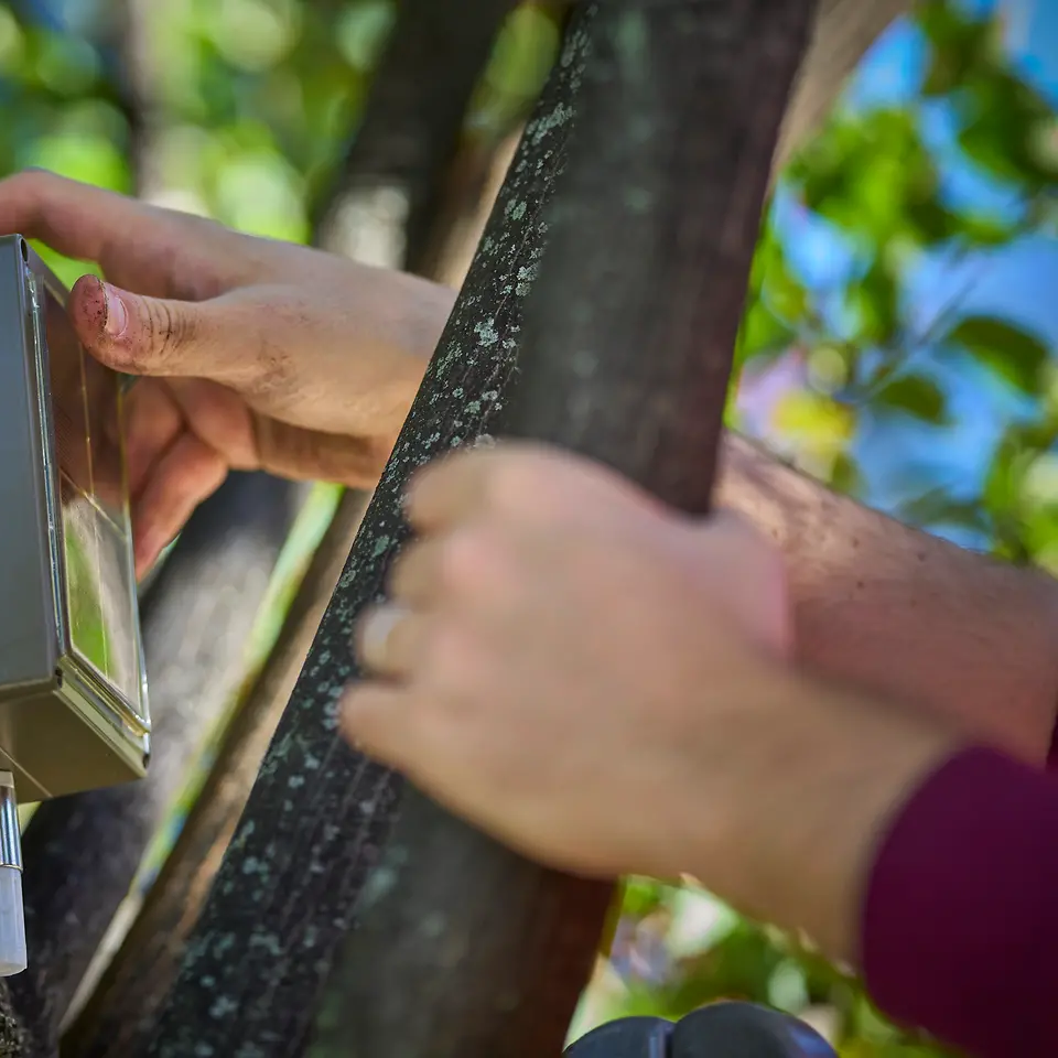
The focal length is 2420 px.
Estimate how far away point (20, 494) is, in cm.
63.0
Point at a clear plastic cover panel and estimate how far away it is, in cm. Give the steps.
Location: (94, 506)
Opposite edges: (49, 284), (128, 703)
Size in pixels = sqrt((128 - 49)**2 + (703 - 284)**2) = 426 px
Real size ~ 12.2 cm
Depth = focal length * real size / size in pixels = 2420 * 12.2 / 426 = 69.3 cm
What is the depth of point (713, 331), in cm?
50.6
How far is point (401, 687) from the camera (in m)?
0.503
